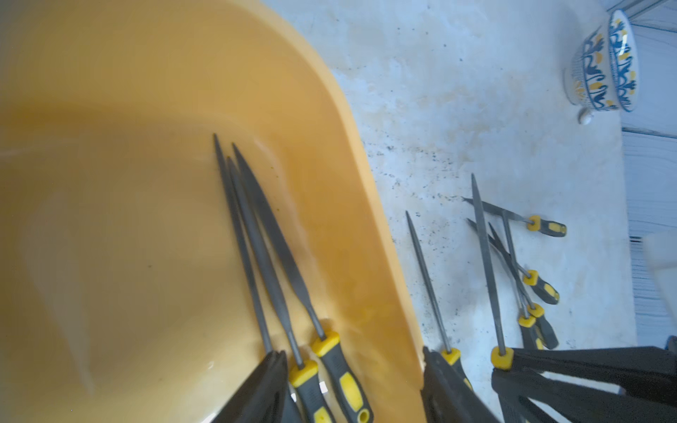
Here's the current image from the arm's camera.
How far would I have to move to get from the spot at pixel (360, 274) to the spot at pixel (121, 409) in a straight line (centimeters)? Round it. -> approximately 11 centimetres
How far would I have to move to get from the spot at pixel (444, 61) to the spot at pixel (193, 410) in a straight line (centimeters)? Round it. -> approximately 30 centimetres
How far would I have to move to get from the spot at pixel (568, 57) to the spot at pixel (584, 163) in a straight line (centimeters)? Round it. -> approximately 16 centimetres
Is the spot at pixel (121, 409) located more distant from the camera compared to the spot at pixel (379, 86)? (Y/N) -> N
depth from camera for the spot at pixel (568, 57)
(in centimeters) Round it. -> approximately 37 centimetres
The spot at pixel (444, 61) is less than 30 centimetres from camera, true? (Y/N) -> Y
